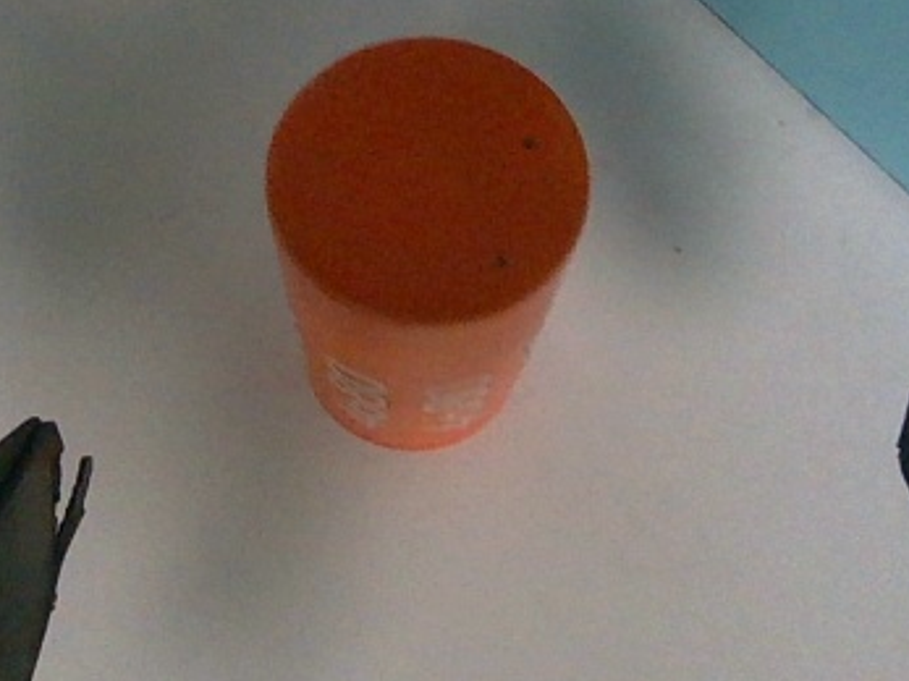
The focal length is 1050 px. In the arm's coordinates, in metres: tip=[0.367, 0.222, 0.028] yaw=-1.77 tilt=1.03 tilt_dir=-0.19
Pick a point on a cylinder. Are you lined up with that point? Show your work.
Cylinder: at (428, 231)
Where the gripper would land, going straight down: (392, 595)
Gap right in the image ≈ 0.002 m
Gap up in the image ≈ 0.035 m
Image right, in the arm's axes = (cos(yaw), sin(yaw)) = (cos(-1.77), sin(-1.77)) = (-0.198, -0.980)
Image up, in the arm's axes = (-sin(yaw), cos(yaw)) = (0.980, -0.198)
Move = gap right × image right + gap up × image up = 0.002 × (-0.198, -0.980) + 0.035 × (0.980, -0.198) = (0.034, -0.009) m
Target = tip + move = (0.367, 0.222) + (0.034, -0.009) = (0.401, 0.213) m
Distance to move = √(0.034² + (-0.009)²) = 0.035 m
Lined up (within 0.02 m)? 0.035 ≥ 0.02, so no
